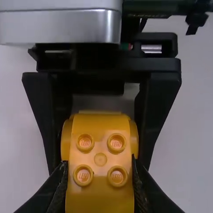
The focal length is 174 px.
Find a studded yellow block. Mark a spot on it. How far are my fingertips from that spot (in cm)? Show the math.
Where the fingertips would meet: pixel (95, 171), depth: about 9.5 cm
Studded yellow block: pixel (100, 170), depth: about 8.9 cm
Ahead = object depth - fingertip depth = 8.9 - 9.5 = -0.6 cm
Right of the fingertips: about 0.3 cm
Down from the fingertips: about -0.2 cm
Distance = sqrt(ahead^2 + right^2 + down^2) = sqrt((-0.6)^2 + 0.3^2 + (-0.2)^2) = 0.7 cm
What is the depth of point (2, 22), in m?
0.061
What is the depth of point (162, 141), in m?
0.151
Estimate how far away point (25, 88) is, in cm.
11.3
